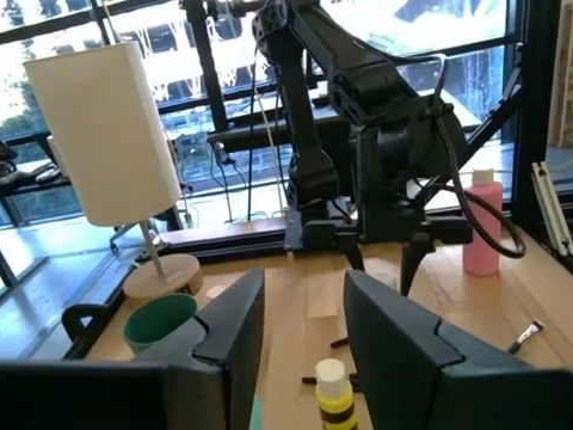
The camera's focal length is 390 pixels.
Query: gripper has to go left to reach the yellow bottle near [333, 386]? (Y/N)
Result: N
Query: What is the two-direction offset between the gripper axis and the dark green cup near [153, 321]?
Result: Left by 14.5 centimeters, down by 21.3 centimeters
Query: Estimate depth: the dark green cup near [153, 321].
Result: Roughly 45.3 centimeters
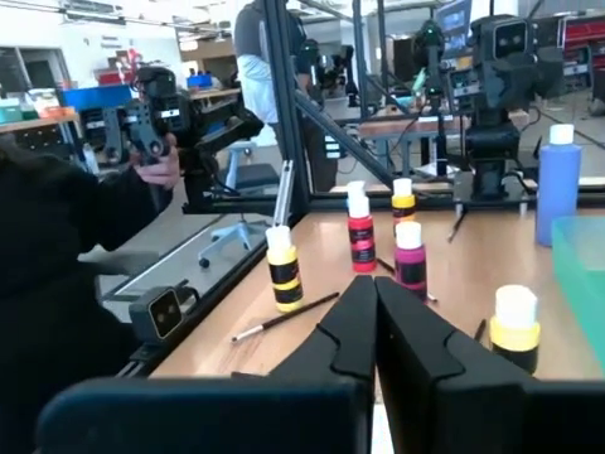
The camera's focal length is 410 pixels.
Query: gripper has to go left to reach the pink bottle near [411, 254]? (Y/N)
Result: N
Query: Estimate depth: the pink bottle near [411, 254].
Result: Roughly 42.8 centimeters
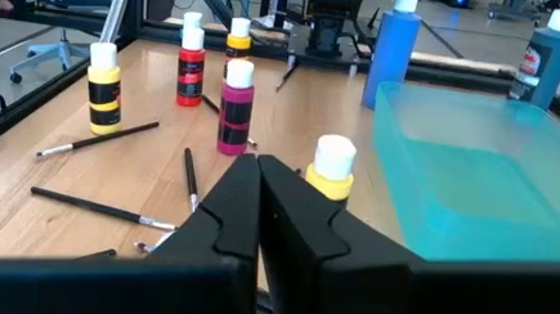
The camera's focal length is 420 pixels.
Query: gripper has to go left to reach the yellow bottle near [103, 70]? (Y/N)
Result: Y
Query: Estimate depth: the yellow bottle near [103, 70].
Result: Roughly 43.7 centimeters
